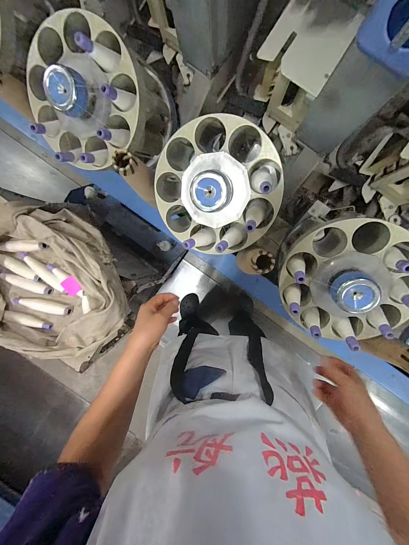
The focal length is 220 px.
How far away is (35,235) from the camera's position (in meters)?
0.66

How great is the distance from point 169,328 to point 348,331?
81.9 centimetres

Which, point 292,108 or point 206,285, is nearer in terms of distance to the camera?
point 292,108

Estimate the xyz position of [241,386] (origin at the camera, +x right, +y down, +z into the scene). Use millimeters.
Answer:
(67, 206, 397)

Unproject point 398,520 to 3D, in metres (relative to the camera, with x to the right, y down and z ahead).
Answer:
(0.253, 0.322, 0.286)

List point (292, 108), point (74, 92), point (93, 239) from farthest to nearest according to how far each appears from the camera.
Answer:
point (93, 239), point (292, 108), point (74, 92)

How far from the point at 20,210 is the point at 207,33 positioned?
2.180 ft

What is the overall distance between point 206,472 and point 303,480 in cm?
8.4

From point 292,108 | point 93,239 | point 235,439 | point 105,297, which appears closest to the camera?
point 235,439

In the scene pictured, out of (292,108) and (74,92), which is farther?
(292,108)

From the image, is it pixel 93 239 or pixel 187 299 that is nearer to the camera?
pixel 93 239

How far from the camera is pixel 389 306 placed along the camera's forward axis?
0.44 m

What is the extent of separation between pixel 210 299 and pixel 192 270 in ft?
0.63

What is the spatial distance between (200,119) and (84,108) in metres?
0.22

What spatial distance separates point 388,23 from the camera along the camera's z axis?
23.3 cm

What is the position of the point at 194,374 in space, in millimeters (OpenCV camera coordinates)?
(-18, 188, 406)

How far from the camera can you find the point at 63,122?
478 mm

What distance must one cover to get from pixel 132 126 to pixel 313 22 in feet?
1.22

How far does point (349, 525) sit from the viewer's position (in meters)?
0.17

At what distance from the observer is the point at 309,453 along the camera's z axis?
0.725 feet

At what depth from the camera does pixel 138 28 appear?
60.1cm

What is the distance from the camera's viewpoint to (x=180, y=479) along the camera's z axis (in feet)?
0.61

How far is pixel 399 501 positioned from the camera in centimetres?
29.3
